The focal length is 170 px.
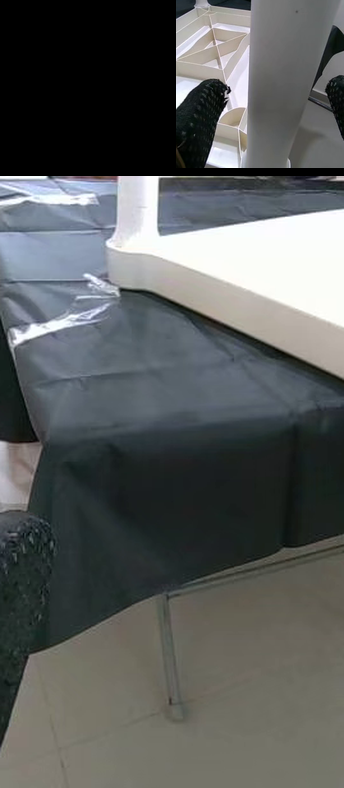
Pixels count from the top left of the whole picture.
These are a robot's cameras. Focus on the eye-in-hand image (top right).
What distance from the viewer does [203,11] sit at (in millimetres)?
553

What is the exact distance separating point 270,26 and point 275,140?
74 mm

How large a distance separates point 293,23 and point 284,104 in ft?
0.142

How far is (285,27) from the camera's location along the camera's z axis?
70 millimetres

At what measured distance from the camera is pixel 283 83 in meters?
0.085

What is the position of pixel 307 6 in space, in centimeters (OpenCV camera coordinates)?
(1.9, -3.0, 6.5)

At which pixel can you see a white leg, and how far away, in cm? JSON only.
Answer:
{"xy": [290, 65], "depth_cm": 7.9}

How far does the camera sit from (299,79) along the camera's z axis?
84 mm

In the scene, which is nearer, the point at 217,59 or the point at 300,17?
the point at 300,17

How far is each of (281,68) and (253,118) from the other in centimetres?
4.0

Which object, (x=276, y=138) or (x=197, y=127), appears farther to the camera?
(x=276, y=138)

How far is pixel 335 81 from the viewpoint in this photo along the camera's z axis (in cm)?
9.5

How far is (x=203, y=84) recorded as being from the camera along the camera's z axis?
3.45 inches

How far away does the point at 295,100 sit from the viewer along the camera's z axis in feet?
0.304

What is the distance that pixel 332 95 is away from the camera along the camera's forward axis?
0.094 metres

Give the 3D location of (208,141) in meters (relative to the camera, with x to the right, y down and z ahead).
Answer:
(-0.022, 0.025, 0.073)

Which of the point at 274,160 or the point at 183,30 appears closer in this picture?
the point at 274,160
